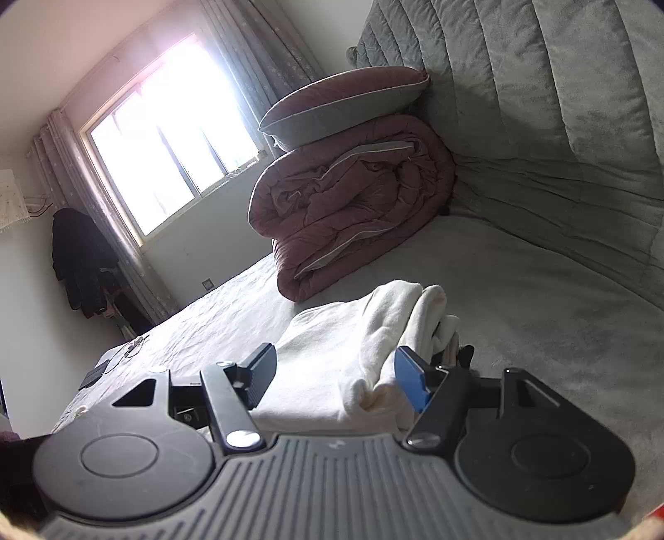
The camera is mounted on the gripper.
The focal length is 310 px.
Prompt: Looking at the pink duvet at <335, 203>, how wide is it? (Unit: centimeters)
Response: 30.3 cm.

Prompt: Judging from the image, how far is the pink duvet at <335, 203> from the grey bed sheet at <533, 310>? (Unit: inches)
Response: 19.7 in.

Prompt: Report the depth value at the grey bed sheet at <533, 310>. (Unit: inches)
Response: 11.6 in.

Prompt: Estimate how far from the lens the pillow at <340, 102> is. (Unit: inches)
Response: 23.2 in.

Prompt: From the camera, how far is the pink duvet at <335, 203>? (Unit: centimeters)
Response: 69.4 cm.

